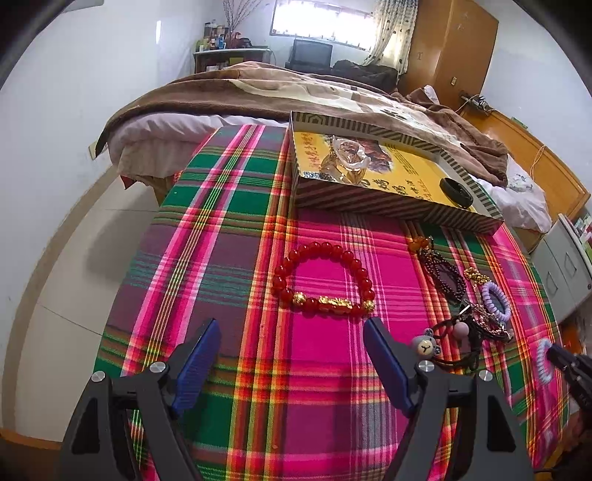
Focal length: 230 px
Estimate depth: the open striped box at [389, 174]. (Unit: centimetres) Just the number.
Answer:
29.1
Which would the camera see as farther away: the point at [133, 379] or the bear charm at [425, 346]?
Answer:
bear charm at [425, 346]
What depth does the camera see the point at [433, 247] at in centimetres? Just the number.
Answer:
20.8
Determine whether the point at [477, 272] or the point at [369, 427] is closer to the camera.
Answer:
point at [369, 427]
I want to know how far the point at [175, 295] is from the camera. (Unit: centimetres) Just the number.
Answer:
14.5
